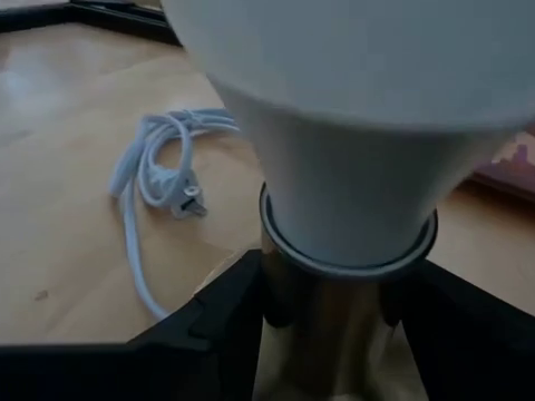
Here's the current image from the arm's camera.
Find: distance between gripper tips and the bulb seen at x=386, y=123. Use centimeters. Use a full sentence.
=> The gap from the gripper tips to the bulb seen at x=386, y=123 is around 7.1 centimeters.
